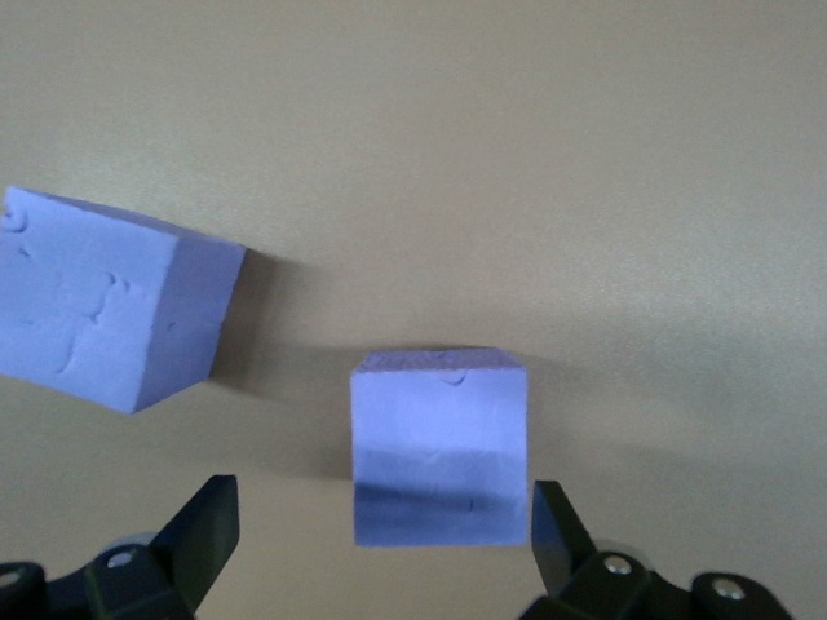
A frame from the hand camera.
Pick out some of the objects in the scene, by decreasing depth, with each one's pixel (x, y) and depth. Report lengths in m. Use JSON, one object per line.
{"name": "blue foam block", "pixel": [439, 439], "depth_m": 0.162}
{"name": "blue foam block", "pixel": [118, 309], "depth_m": 0.161}

